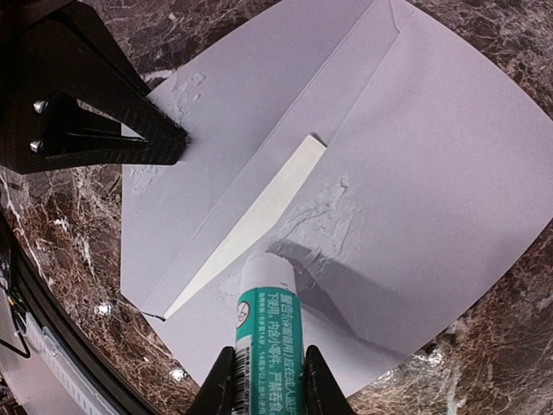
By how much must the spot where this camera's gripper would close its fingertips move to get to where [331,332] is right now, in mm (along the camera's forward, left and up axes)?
(27, -27, -3)

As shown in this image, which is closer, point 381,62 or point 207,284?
point 381,62

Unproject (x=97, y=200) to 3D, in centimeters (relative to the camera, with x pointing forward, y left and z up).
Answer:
(18.4, 12.0, 0.6)

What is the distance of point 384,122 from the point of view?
0.106 meters

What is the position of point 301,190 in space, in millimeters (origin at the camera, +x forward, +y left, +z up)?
(121, -13, 7)

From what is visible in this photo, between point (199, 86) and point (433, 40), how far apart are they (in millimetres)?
97

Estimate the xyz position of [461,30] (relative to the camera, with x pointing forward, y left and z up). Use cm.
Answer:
(8.9, -8.0, 7.3)

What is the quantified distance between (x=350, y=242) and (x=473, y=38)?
4.01 inches

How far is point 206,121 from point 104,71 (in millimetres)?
47

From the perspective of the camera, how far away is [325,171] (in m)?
0.117

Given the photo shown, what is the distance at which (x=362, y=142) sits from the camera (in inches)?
4.35

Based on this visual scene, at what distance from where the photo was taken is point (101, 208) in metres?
0.182

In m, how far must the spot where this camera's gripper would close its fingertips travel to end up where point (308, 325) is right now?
0.036

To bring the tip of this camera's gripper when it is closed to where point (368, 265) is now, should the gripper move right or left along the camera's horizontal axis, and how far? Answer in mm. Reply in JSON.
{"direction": "right", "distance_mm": 40}

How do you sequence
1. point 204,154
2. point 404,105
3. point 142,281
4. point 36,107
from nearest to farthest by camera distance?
1. point 36,107
2. point 404,105
3. point 204,154
4. point 142,281

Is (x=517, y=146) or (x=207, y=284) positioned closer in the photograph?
(x=517, y=146)

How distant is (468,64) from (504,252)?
76 millimetres

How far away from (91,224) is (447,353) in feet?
0.749

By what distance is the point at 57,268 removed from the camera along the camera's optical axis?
0.221 metres

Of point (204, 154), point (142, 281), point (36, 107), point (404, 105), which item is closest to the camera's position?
point (36, 107)

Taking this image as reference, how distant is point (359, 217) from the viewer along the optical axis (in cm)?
11.3

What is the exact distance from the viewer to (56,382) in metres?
0.255

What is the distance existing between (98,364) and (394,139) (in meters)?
0.277

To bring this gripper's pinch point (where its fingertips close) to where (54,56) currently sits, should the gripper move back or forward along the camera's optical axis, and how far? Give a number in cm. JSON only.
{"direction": "back", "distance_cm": 2.3}

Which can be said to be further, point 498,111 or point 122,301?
point 122,301

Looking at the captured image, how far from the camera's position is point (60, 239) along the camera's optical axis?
8.39 inches

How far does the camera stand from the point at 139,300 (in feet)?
0.558
